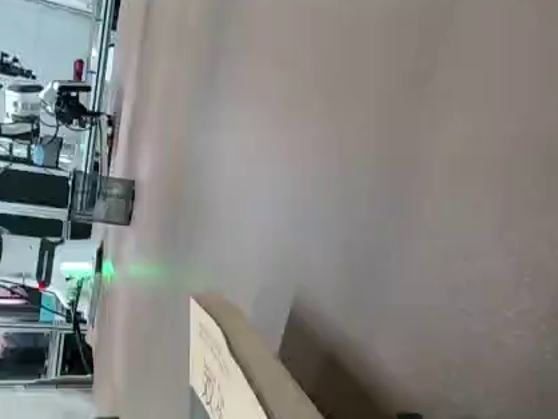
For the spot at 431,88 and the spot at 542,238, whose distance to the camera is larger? the spot at 431,88
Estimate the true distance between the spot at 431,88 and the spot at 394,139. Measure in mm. 22 millimeters
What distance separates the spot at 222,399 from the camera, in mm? 206 millimeters
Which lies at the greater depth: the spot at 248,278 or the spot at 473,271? the spot at 248,278
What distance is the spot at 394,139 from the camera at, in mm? 179 millimeters
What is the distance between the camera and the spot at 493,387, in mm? 123 millimeters
